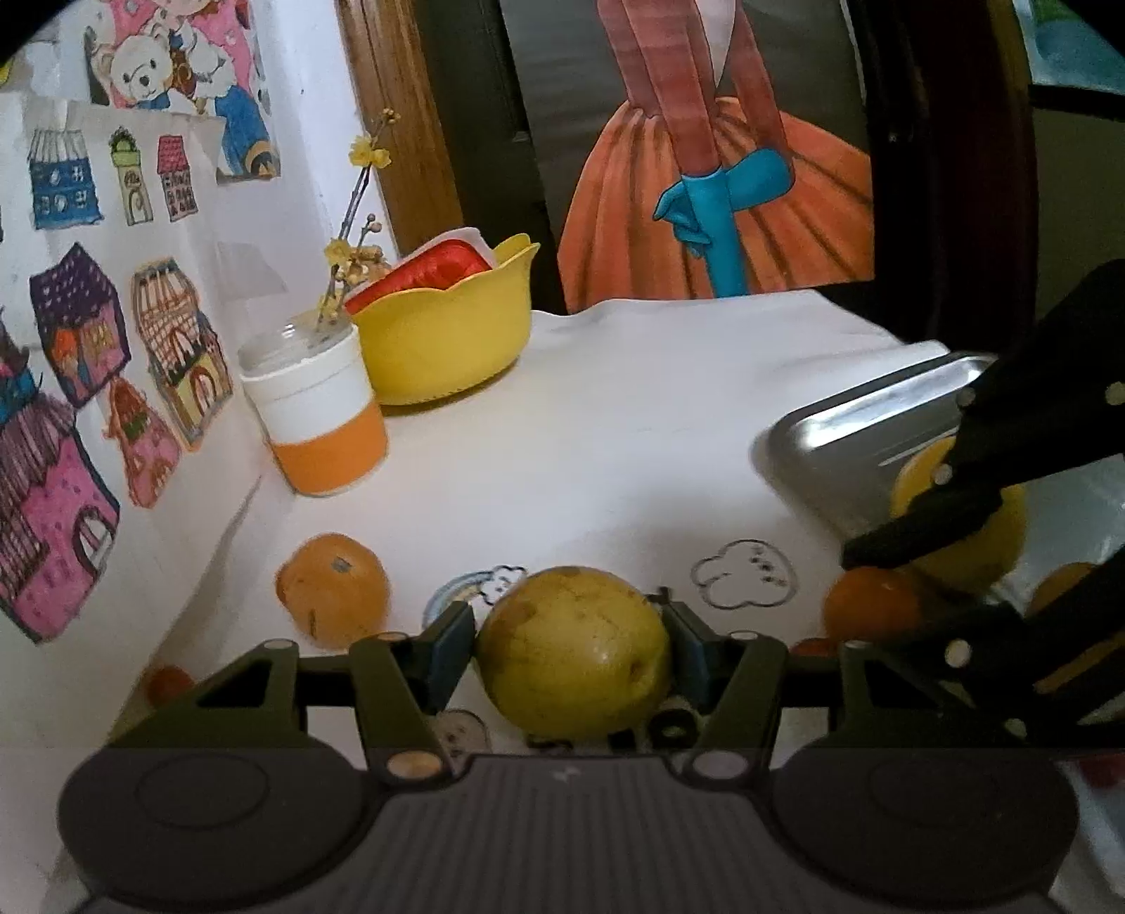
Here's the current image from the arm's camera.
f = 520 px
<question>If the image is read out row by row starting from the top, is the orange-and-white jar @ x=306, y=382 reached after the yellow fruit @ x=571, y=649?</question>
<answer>no</answer>
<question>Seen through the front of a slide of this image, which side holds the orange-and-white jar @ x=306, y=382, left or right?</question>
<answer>left</answer>
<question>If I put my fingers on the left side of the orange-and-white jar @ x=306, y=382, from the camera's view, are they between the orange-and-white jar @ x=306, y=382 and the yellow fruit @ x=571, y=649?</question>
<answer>no</answer>
